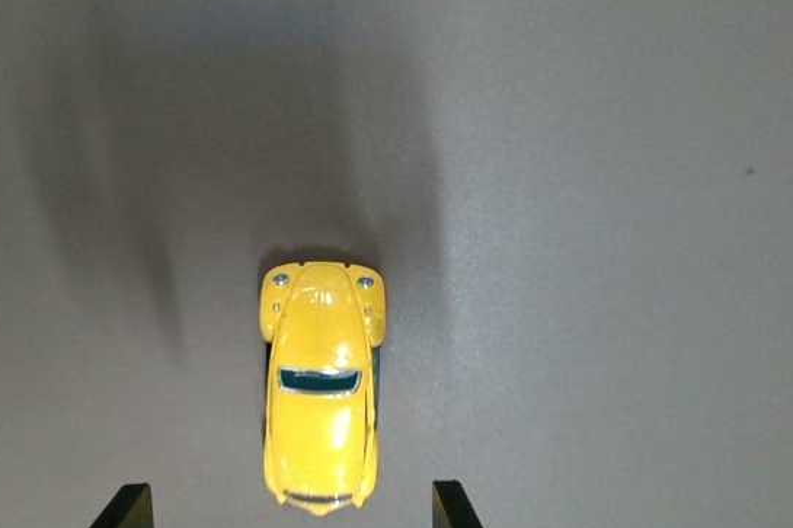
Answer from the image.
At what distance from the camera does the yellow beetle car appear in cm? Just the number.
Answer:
19.3
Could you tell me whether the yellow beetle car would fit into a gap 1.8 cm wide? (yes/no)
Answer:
no
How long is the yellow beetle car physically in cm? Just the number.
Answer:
9.5
